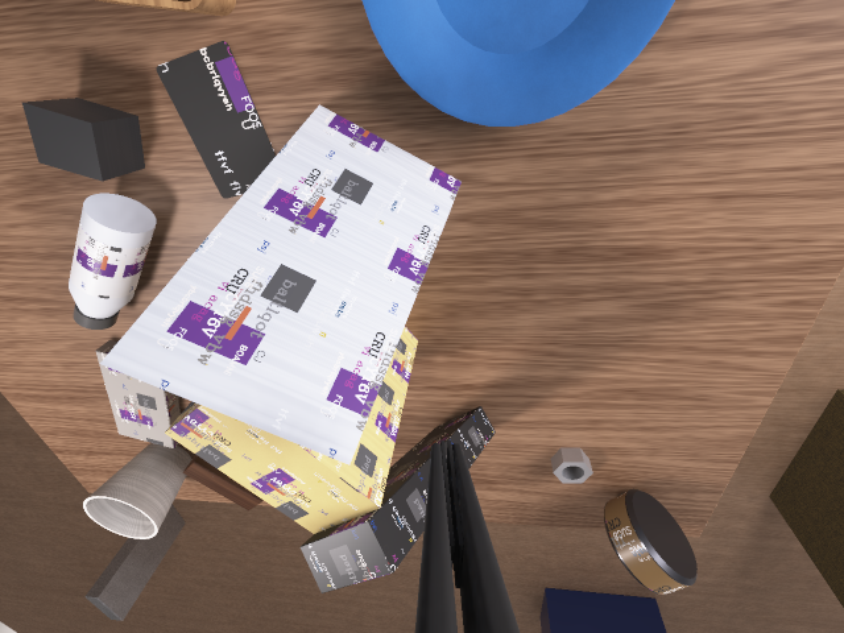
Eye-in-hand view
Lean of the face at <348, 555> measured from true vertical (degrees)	59°
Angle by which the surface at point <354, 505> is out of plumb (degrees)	90°
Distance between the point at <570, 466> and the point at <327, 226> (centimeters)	31.9 centimeters
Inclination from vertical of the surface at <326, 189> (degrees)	25°
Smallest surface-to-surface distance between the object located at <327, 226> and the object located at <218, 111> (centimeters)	0.8 centimeters
